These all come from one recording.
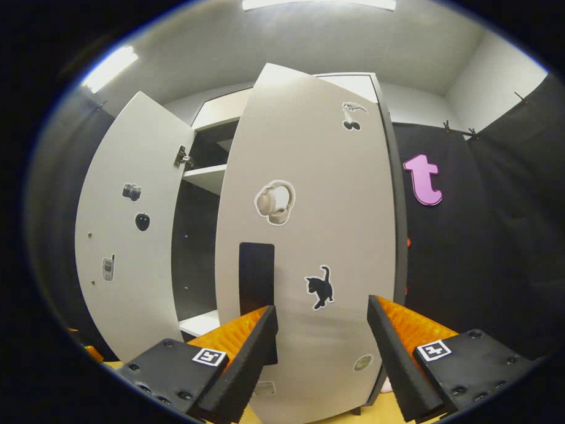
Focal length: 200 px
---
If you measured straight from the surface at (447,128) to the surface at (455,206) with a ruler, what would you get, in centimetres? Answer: 62.2 cm
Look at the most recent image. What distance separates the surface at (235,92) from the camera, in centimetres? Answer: 51.3 cm
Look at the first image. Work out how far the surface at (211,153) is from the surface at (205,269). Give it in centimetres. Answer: 43.3 cm
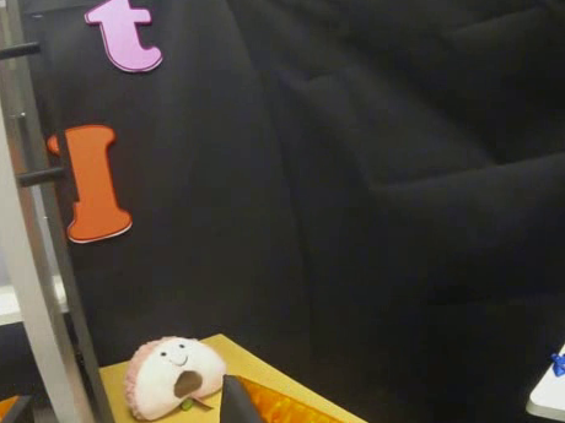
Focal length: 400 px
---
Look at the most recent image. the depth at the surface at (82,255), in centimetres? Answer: 85.5 cm
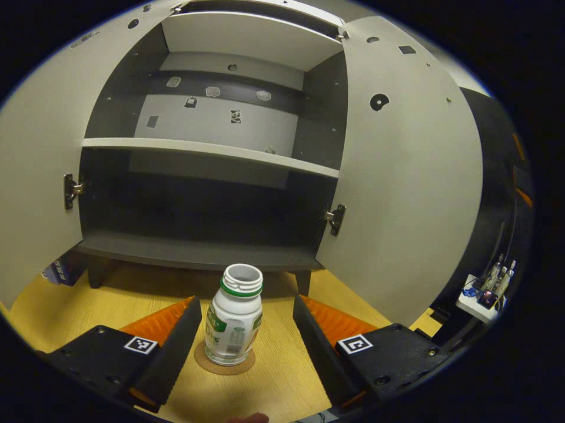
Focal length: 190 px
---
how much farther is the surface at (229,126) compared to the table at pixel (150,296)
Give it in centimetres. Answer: 19.2 cm
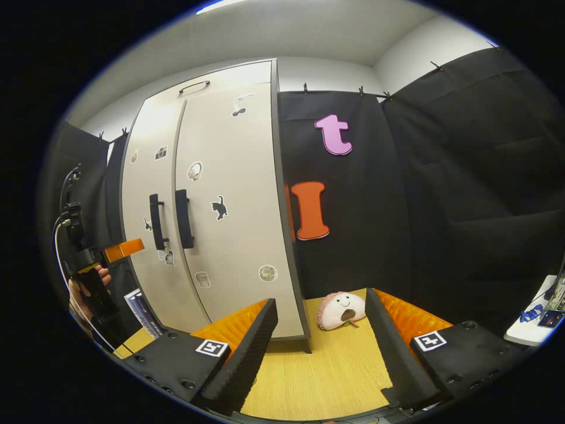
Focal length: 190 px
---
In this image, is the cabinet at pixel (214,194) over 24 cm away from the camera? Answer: yes
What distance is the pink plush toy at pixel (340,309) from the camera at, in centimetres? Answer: 61.6 cm
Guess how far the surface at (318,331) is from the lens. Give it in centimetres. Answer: 62.0 cm
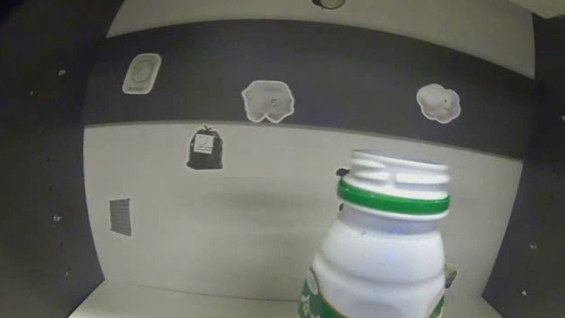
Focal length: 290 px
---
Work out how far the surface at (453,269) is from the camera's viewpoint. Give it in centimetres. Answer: 25.9 cm
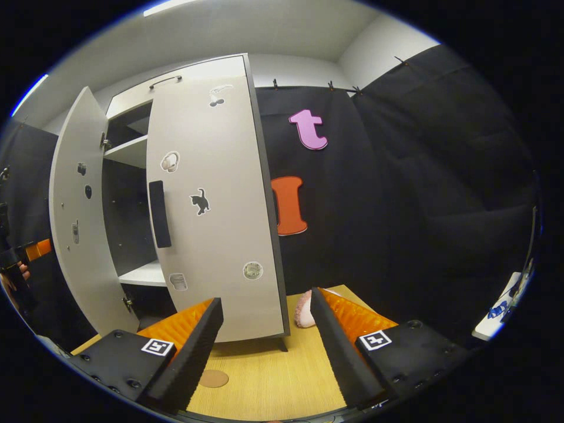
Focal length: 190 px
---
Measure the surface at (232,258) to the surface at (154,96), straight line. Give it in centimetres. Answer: 56.2 cm
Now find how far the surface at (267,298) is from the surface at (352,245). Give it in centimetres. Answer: 70.8 cm
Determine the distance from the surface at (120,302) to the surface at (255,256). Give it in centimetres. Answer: 52.8 cm
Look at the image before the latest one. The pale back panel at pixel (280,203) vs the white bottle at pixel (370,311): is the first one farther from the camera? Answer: yes
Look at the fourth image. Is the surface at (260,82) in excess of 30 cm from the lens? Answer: yes
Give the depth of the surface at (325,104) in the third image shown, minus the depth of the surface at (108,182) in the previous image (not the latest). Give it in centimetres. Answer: 12.9 cm
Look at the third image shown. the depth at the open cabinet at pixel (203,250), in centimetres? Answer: 29.2 cm
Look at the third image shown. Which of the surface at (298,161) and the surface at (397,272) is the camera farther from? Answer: the surface at (298,161)
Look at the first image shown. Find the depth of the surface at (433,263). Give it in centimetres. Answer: 63.2 cm
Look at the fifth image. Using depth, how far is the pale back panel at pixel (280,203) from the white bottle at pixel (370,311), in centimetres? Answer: 19.1 cm
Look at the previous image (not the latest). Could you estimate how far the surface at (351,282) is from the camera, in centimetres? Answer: 7.2 cm
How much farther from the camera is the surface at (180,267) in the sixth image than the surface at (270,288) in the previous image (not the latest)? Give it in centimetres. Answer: 7.4 cm
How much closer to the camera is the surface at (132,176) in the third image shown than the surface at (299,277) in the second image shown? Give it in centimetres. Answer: 80.8 cm
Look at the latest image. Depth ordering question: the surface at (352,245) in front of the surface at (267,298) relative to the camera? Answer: no
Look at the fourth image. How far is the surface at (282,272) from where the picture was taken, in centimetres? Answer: 40.3 cm
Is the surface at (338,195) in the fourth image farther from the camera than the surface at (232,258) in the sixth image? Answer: yes
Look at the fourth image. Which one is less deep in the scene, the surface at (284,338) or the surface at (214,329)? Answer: the surface at (214,329)
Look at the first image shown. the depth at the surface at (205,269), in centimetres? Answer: 61.3 cm
